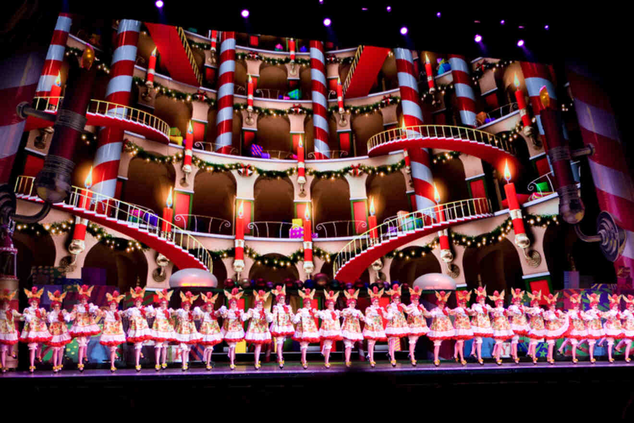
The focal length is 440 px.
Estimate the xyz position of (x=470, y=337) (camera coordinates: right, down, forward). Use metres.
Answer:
(2.67, 2.20, 7.61)

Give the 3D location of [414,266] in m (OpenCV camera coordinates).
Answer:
(4.15, 2.35, 18.56)

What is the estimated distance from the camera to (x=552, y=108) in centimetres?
623

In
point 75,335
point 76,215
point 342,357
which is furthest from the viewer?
point 76,215

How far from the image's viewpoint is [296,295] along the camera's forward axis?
10.1 metres

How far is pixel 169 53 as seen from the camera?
17641 millimetres

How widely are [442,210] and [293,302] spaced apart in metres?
5.78

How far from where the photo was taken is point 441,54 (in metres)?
19.7

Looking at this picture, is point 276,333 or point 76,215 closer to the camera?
point 276,333

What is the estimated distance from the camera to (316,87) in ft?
64.5

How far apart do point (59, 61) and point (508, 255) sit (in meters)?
17.4

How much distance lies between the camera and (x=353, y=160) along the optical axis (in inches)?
694

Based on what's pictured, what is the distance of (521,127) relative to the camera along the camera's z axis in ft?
48.6

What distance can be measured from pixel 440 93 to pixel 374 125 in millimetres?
3424

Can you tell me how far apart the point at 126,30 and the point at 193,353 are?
1230cm

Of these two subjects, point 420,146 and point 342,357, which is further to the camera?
point 420,146

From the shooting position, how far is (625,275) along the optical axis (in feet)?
25.1

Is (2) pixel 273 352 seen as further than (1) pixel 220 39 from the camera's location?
No

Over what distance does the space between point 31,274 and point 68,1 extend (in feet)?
17.2

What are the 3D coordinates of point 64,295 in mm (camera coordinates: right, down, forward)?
(-3989, 1321, 6902)

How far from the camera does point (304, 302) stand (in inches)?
297

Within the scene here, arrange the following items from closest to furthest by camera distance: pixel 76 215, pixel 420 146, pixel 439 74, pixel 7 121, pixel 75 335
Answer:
pixel 7 121, pixel 75 335, pixel 76 215, pixel 420 146, pixel 439 74

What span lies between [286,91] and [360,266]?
440 inches
